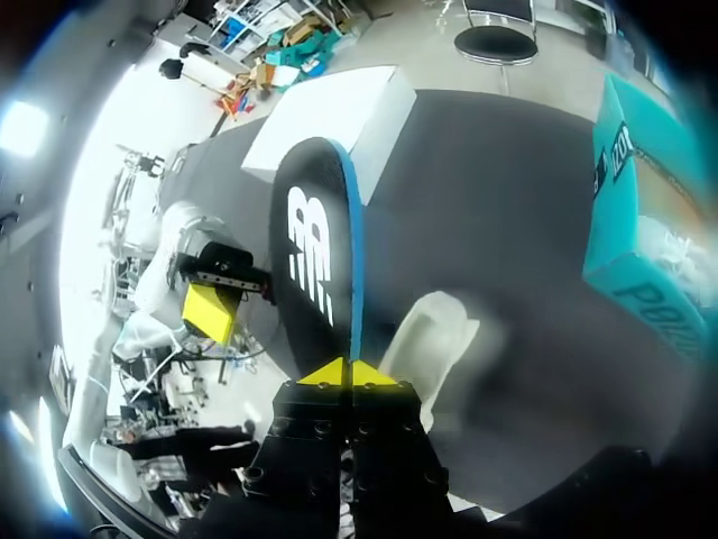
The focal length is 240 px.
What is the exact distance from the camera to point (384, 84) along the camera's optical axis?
33.0 cm

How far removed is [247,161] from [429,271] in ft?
1.720

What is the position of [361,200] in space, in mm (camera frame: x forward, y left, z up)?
(415, -18, 130)

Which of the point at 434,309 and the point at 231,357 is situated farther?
the point at 231,357

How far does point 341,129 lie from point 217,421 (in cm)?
306.0

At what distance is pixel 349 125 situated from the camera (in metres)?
0.354

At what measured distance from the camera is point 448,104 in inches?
14.04

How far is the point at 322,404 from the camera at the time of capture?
0.247ft

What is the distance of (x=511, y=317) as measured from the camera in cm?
26.7

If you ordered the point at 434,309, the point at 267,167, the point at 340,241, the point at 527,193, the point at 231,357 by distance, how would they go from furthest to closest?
the point at 231,357 > the point at 267,167 > the point at 527,193 > the point at 434,309 > the point at 340,241

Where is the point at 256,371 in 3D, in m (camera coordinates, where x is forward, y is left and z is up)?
(1.709, 0.779, -0.806)

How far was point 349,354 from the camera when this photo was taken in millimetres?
116

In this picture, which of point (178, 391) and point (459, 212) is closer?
point (459, 212)

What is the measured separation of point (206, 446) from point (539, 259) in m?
2.050

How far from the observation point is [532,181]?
0.872ft

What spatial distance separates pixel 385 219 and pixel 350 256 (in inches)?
12.15

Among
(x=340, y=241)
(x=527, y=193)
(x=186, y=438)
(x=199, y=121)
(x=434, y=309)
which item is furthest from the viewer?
(x=199, y=121)

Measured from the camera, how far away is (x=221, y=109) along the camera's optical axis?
3338 mm

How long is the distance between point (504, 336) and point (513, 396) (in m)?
0.092

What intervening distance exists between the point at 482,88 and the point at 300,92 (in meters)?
1.363

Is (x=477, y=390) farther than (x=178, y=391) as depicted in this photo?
No

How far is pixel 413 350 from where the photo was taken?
0.268 meters

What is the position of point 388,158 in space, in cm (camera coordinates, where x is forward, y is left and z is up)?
(41.4, -7.1, 21.7)
